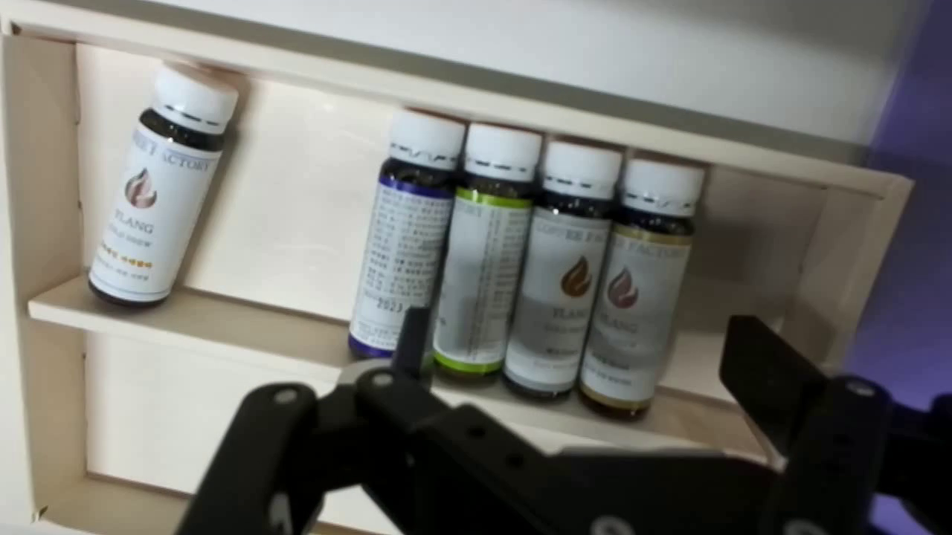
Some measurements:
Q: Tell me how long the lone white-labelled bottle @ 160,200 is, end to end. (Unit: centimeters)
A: 7.9
